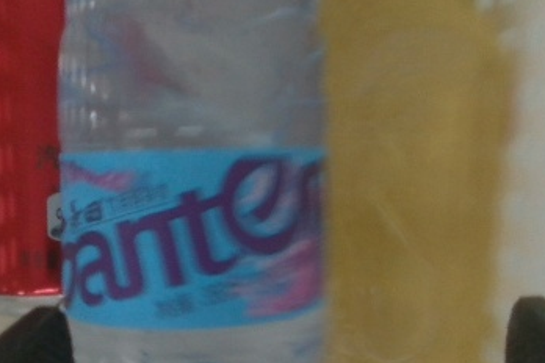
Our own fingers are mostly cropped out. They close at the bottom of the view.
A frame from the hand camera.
**How much lateral travel brings the tool tip in line with the bottle @ (198, 199)?**
Left 1.9cm

**Please tell me if, in the camera image, the end effector must shift up or down to be aimed at the bottle @ (198, 199).**
Up

**Would the gripper still be short of the bottle @ (198, 199) after advancing 2cm in the direction it points? Yes or no?**
Yes

